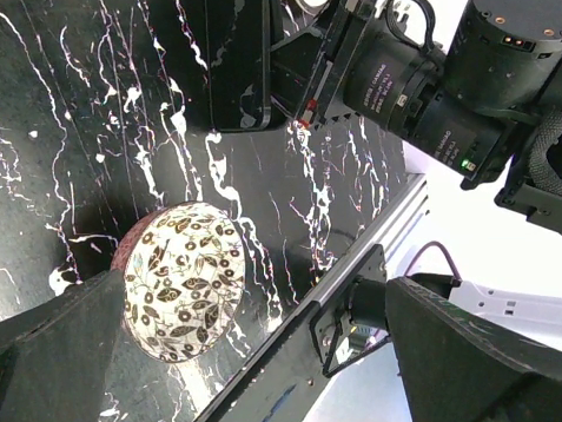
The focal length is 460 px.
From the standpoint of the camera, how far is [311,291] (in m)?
0.57

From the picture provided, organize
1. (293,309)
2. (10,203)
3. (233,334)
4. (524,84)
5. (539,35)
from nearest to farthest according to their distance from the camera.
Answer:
(539,35) → (524,84) → (10,203) → (233,334) → (293,309)

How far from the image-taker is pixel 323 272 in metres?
0.59

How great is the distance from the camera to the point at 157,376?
1.253ft

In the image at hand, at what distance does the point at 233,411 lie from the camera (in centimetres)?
46.3

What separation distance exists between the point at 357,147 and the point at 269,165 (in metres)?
0.19

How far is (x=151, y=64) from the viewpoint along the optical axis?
35.4cm

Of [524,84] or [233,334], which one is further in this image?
[233,334]

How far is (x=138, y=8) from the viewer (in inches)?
13.47

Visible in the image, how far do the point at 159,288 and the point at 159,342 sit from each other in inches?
1.90

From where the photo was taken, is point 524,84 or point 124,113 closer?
point 524,84

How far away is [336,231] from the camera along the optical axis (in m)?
0.60

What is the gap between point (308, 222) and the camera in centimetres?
54.9

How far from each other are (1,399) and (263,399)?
0.46 metres

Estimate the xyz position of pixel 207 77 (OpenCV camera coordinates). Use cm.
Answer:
(-6.4, -11.6, 39.9)

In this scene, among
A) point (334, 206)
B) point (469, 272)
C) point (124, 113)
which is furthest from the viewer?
point (469, 272)

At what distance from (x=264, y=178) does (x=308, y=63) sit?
6.23 inches

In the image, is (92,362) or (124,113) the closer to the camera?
(92,362)

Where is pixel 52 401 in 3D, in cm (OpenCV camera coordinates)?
(-4.8, 4.0, 9.3)

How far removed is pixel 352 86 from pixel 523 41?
115 mm

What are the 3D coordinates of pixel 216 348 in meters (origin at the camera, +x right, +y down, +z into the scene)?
(-0.063, 0.133, 0.437)

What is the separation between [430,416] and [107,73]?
30.6cm

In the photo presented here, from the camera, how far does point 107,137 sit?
0.33 m
